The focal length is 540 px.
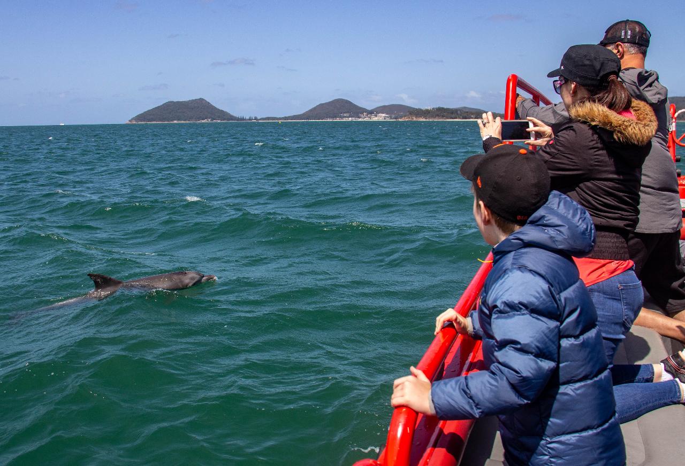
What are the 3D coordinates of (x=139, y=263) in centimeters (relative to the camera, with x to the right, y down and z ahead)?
(-448, 67, 1206)

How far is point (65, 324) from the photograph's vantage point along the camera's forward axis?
866 cm

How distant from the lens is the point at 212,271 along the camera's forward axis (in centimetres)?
1122

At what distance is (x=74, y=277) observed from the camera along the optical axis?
11242mm

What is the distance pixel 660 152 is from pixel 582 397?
7.08 ft

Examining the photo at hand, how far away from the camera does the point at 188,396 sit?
6.28m

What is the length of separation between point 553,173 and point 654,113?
3.15 ft

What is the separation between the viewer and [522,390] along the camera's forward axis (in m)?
2.04

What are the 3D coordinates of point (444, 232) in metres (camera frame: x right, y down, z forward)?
(2.55, -0.01, 13.63)

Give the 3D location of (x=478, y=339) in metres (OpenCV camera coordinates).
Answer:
(0.77, 0.60, 3.09)

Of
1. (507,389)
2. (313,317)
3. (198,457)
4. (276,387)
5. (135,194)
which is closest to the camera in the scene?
(507,389)

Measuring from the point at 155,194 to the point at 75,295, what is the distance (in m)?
11.3

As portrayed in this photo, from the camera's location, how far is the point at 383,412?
587 cm

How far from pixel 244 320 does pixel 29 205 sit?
1455 cm

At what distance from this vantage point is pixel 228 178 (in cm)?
2619

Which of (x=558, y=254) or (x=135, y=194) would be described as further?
(x=135, y=194)

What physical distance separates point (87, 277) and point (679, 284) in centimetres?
1058

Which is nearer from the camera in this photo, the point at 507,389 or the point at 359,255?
the point at 507,389

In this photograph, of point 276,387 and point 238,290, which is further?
point 238,290

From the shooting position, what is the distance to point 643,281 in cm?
412

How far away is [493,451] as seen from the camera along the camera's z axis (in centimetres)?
291

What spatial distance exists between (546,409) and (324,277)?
8.22 meters

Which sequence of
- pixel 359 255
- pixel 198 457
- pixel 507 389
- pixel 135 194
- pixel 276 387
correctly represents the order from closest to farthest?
1. pixel 507 389
2. pixel 198 457
3. pixel 276 387
4. pixel 359 255
5. pixel 135 194
